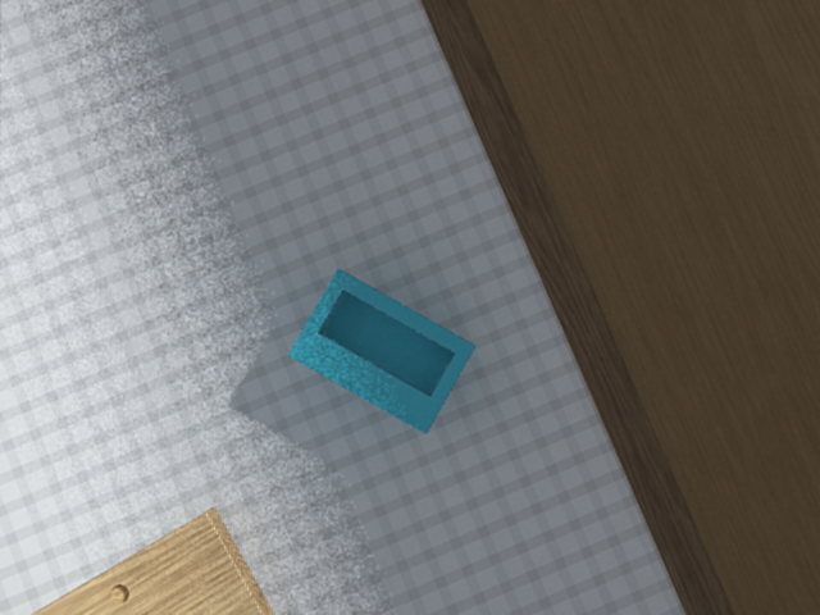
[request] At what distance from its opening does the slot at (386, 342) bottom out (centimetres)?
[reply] ~1.8 centimeters
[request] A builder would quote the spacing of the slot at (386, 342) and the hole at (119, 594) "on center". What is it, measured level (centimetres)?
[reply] ~16.2 centimeters
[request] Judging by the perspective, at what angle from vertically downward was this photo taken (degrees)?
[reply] ~3°
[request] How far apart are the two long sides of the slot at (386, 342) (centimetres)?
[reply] ~2.1 centimeters
